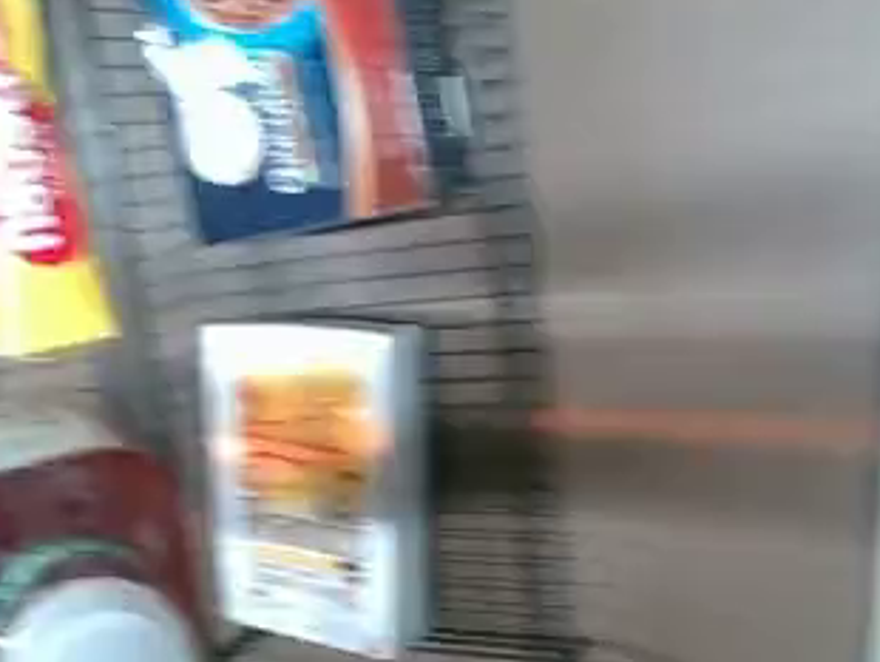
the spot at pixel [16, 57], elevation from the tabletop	8 inches
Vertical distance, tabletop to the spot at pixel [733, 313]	0 inches
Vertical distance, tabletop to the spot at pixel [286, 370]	2 inches
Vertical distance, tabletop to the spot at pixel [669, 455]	0 inches
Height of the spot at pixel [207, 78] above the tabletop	3 inches
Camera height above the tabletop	18 inches
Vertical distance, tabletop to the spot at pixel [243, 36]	3 inches
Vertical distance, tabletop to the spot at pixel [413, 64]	2 inches
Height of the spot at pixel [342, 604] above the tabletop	2 inches
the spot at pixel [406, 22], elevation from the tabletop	2 inches
